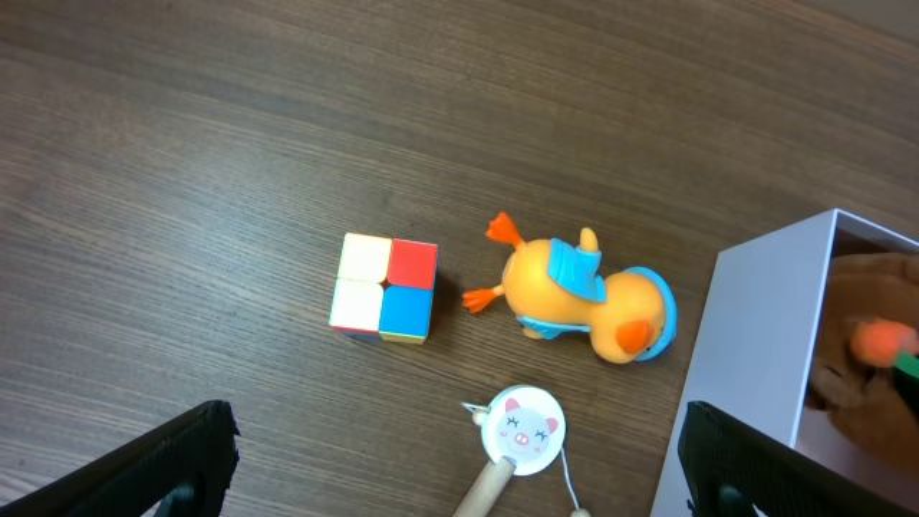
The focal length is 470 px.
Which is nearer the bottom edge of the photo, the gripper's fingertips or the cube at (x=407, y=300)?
The gripper's fingertips
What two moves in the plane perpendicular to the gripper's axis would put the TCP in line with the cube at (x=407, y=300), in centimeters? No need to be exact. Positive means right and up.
[-3, -5]
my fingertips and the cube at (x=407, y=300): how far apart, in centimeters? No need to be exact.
15
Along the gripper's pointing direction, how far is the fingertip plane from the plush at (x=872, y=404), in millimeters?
104
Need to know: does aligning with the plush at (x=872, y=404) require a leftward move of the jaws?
No
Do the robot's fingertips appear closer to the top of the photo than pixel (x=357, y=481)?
Yes
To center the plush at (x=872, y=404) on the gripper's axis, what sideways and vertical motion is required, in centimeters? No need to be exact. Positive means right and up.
[21, -9]
